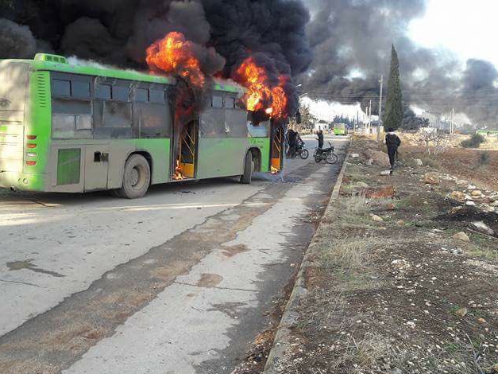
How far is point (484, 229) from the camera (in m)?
7.836
